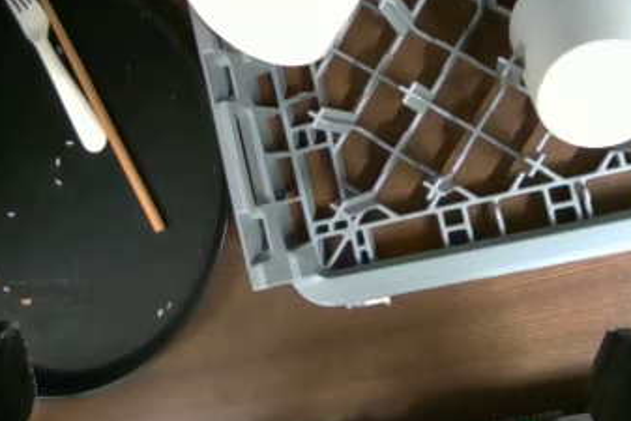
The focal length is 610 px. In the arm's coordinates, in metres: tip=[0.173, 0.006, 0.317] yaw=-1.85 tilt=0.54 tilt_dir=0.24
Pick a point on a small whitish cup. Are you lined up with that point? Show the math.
Small whitish cup: at (583, 23)
Spot straight below the gripper: (452, 206)
Offset right in the picture ≈ 0.067 m
Offset up in the picture ≈ 0.095 m
Picture right, in the arm's axes = (cos(yaw), sin(yaw)) = (cos(-1.85), sin(-1.85)) = (-0.276, -0.961)
Picture up, in the arm's axes = (-sin(yaw), cos(yaw)) = (0.961, -0.276)
Move = offset right × picture right + offset up × picture up = 0.067 × (-0.276, -0.961) + 0.095 × (0.961, -0.276) = (0.073, -0.091) m
Target = tip + move = (0.173, 0.006) + (0.073, -0.091) = (0.246, -0.085) m
Length of the move = √(0.073² + (-0.091)²) = 0.117 m
Lined up (within 0.02 m)? 0.117 ≥ 0.02, so no
